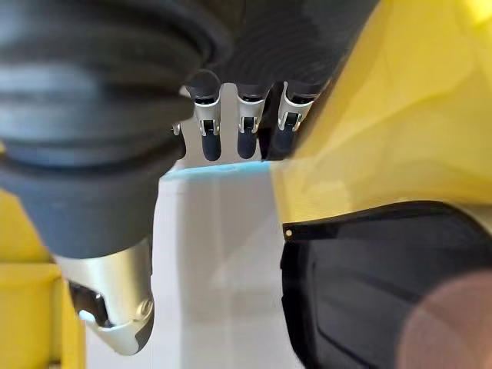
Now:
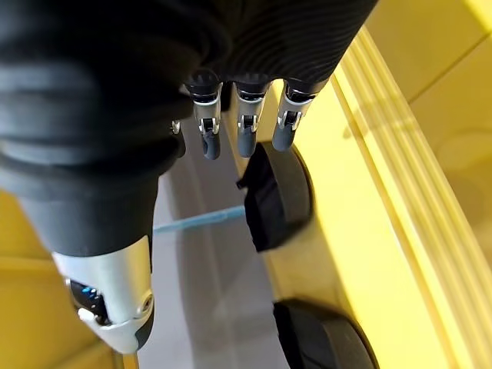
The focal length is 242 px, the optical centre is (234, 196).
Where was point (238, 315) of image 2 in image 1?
[241, 284]
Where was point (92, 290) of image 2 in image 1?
on the gripper
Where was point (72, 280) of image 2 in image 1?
on the gripper
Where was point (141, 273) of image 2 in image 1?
on the gripper
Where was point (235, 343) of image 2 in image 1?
[234, 317]
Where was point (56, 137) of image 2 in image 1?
on the gripper
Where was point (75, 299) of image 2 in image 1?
on the gripper
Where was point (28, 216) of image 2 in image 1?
on the gripper
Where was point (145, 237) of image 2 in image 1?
on the gripper
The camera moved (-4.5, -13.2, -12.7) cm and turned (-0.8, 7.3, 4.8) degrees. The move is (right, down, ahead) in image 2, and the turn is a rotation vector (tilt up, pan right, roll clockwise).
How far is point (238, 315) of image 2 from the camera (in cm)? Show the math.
In image 1: (241, 284)
Lens distortion: small
Corrected for the turn = (241, 284) rotated by (0.8, -7.3, -4.8) degrees = (217, 281)
Parallax in y = 281 - 315 = -34 px
Pixels from centre = 281 - 196 = 85 px
Depth = (focal length * move down - pixels from centre * move ahead) / parallax = (242 * (-13.2) - 85 * (-12.7)) / (-34) = (-3194.4 - (-1079.5)) / (-34) = -2114.9 / (-34) = 62.2 cm
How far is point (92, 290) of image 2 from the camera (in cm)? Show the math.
In image 1: it moves with the camera, so can't triangulate
Estimated depth ≈ 6.7 cm
